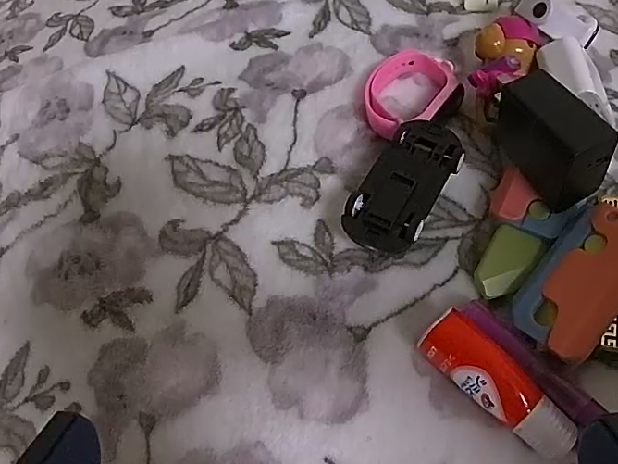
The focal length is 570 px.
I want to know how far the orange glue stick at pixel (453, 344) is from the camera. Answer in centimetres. Somewhere near 21.7 centimetres.
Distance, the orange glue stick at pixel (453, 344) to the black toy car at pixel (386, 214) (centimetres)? About 6.5 centimetres, straight-line.
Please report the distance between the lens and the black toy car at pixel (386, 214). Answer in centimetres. About 24.7 centimetres.
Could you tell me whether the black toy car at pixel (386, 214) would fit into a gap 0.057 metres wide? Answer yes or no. yes
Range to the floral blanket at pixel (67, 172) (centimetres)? The camera is 30.9 centimetres from the floral blanket at pixel (67, 172).
